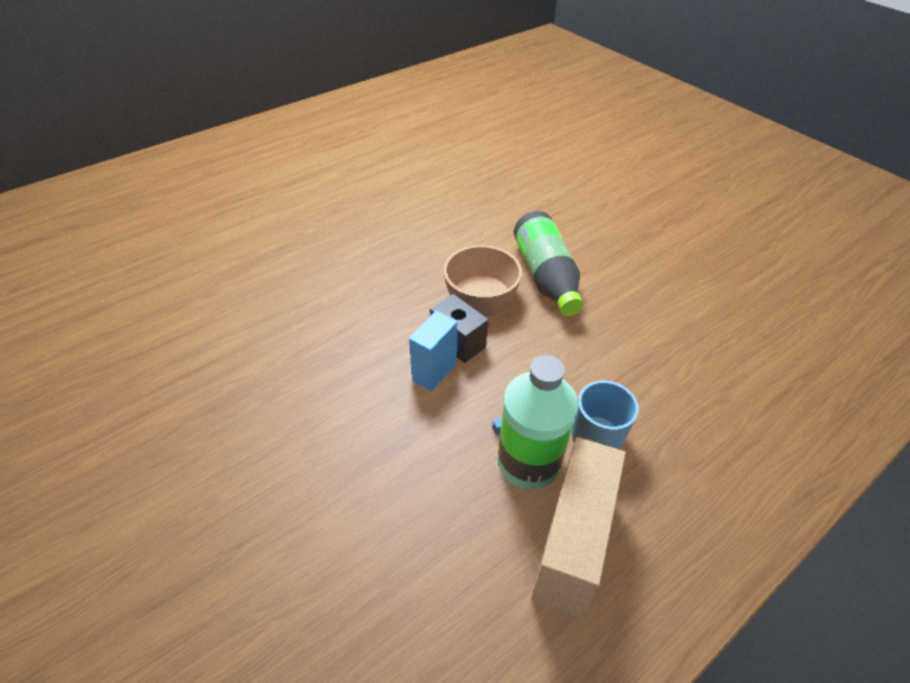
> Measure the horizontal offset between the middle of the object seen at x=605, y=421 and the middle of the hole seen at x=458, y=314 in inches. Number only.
8
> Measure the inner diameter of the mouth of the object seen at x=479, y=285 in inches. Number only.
4
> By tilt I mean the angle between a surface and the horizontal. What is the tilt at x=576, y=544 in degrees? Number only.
0
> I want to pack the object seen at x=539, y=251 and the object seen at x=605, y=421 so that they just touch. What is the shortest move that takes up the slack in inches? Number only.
6
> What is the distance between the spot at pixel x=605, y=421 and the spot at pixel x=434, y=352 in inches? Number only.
8
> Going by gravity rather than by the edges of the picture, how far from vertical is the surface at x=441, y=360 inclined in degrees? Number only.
0
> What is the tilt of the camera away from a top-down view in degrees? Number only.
42
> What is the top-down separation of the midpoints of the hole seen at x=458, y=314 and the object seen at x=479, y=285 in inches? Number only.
4
